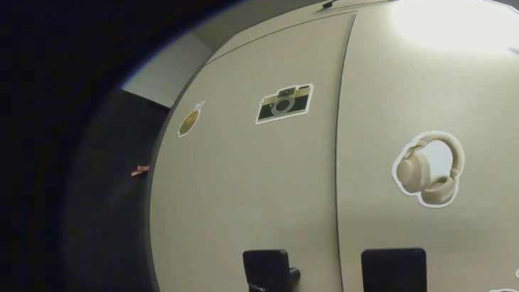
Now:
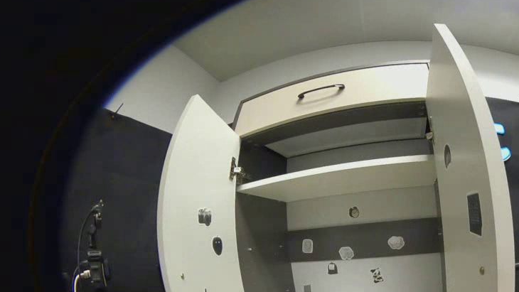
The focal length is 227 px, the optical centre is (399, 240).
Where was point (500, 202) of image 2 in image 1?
moved
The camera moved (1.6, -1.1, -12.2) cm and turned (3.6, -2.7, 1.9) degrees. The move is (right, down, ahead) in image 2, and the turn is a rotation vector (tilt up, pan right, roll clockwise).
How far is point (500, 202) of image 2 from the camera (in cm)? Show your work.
Same point in image 1: it moved, so can't triangulate
Estimated depth ≈ 13.6 cm
